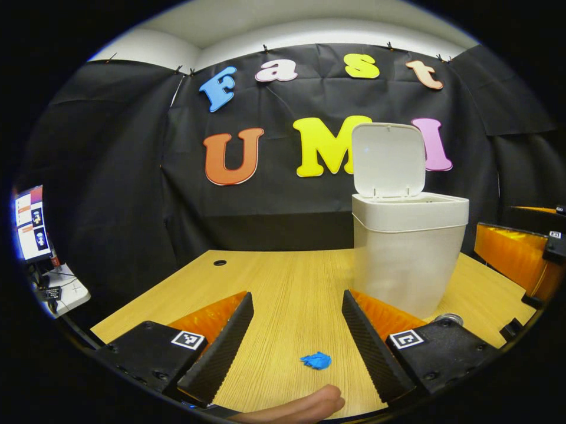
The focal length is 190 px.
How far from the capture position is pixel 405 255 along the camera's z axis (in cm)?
21.7

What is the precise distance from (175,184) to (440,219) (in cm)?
93.9

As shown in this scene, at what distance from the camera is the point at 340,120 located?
2.236 feet

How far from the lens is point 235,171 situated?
2.506 ft

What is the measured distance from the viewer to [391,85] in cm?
61.0

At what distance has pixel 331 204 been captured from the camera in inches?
27.39

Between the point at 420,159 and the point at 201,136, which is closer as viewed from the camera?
the point at 420,159

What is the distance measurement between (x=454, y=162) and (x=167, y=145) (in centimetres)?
136.4

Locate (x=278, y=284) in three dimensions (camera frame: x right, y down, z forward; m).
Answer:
(-0.015, 0.223, 0.480)

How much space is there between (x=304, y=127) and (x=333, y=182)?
0.296 metres

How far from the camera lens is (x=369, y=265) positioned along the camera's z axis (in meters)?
0.244

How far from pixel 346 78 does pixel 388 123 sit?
23.51 inches

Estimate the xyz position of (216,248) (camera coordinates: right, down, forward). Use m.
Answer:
(-0.307, 0.186, 0.816)

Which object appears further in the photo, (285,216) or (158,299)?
(285,216)

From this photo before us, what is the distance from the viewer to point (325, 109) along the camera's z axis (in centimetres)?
68.9

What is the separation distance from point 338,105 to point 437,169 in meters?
0.536

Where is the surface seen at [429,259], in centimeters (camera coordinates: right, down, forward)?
(21.5, 8.0, 20.9)

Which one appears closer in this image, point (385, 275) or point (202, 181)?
point (385, 275)

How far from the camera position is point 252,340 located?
0.271m

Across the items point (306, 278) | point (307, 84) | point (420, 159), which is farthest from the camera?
point (307, 84)

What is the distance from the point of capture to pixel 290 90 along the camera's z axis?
2.306 feet

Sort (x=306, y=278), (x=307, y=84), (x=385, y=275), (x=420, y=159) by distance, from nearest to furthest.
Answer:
(x=385, y=275), (x=420, y=159), (x=306, y=278), (x=307, y=84)

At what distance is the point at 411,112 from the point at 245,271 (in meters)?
1.012
